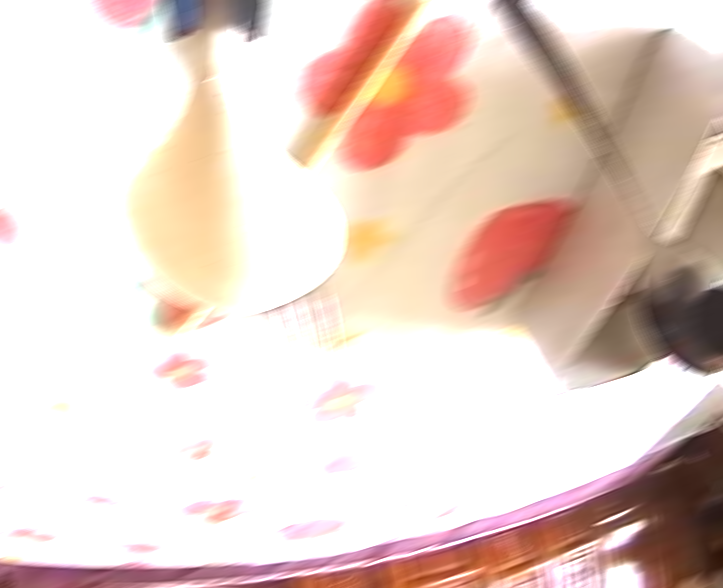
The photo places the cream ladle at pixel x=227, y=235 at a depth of 123 mm.
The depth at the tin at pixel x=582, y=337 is 288 mm.
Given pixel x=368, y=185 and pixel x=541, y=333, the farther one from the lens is pixel x=541, y=333.
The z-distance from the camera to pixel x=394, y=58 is 191 mm.
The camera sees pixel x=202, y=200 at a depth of 117 mm.
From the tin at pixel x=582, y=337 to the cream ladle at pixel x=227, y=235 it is 225 mm.
